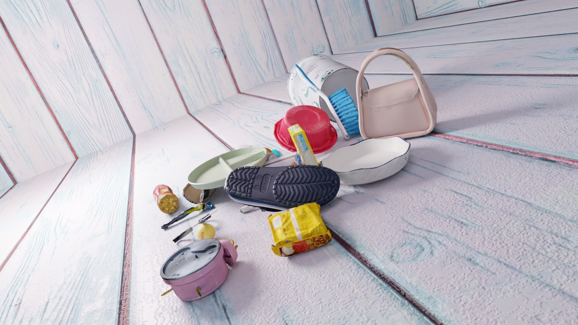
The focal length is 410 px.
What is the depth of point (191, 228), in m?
0.93
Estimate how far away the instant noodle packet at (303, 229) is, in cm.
78.0
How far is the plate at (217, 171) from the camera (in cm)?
112.5
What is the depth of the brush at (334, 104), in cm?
126.0
